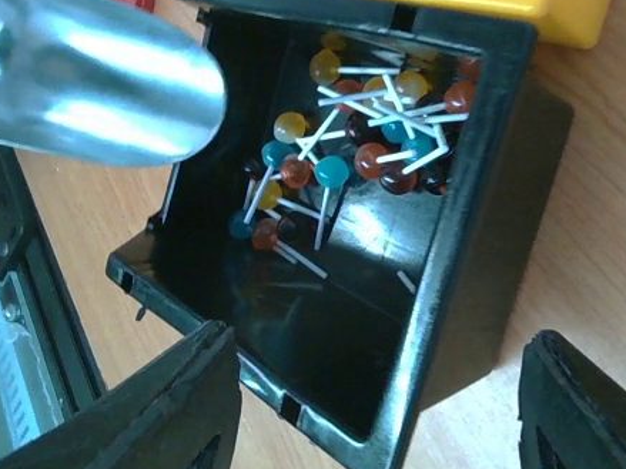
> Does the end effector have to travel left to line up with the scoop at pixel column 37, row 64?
yep
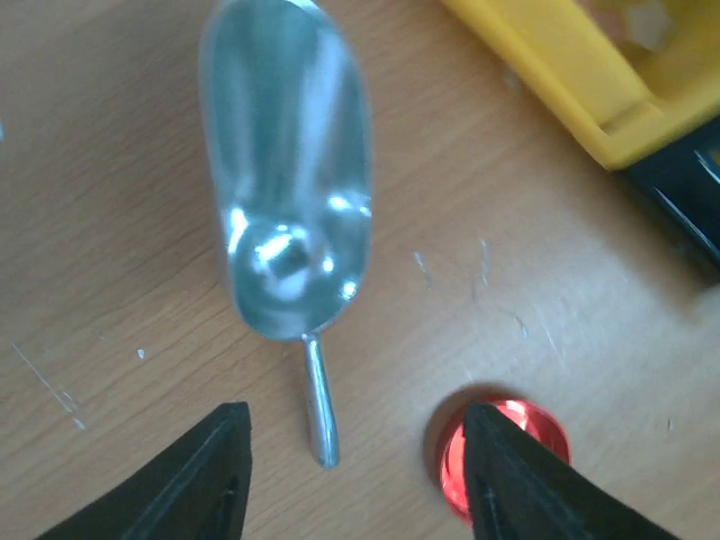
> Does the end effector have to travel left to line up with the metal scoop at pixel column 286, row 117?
yep
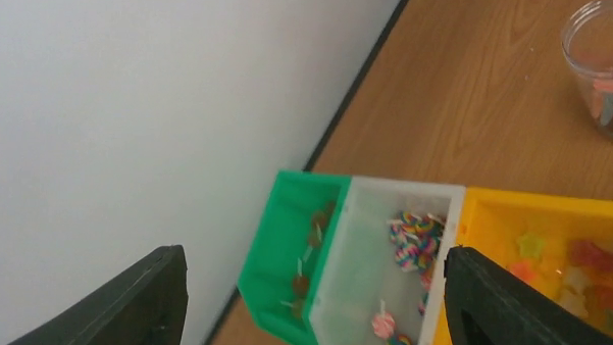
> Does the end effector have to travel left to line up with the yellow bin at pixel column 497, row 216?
nope
